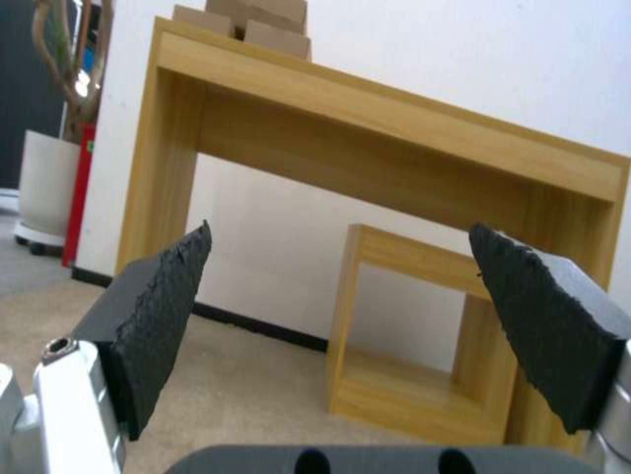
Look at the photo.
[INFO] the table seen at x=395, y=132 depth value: 0.910 m
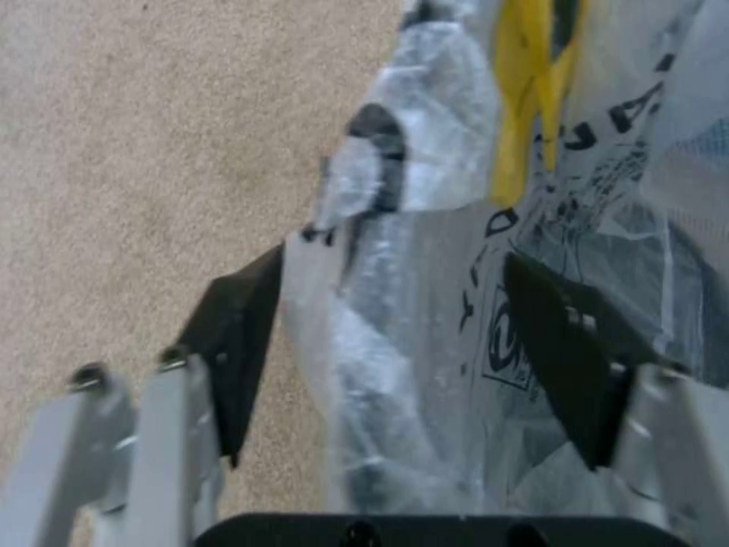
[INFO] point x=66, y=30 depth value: 0.432 m
